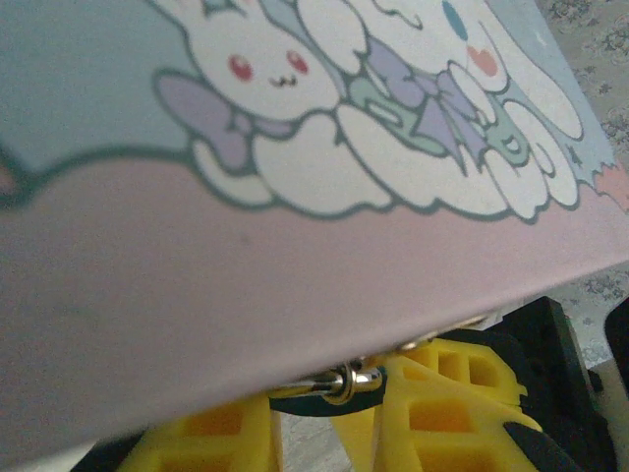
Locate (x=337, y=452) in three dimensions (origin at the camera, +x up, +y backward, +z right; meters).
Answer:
(-0.143, -0.253, 0.012)

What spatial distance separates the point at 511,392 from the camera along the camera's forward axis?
0.425 feet

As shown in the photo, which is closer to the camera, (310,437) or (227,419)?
(227,419)

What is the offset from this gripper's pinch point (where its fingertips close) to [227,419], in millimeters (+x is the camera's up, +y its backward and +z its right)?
(4, 28, -17)

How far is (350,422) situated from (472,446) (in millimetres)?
76

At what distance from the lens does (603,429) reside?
13.7cm

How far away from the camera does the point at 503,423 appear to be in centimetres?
6.2

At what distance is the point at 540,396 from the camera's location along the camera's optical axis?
135mm

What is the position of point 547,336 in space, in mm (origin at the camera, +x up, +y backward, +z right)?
(-40, -152, 91)

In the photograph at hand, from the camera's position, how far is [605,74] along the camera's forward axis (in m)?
0.523

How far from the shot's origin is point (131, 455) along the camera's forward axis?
0.055 m

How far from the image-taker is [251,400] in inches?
2.70

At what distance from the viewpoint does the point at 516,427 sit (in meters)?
0.060

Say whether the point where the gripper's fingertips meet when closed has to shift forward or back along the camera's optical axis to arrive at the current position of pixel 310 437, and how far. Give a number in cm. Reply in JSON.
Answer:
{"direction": "forward", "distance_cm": 13.8}

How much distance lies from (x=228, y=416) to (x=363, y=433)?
0.241ft

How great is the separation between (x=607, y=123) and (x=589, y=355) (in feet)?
1.174

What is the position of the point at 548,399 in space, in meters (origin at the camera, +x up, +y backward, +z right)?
(-0.058, -0.137, 0.082)

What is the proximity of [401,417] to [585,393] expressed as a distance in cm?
11.5

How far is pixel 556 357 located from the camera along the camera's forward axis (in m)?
0.146

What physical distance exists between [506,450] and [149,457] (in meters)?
0.053

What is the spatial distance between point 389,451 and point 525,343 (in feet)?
0.402
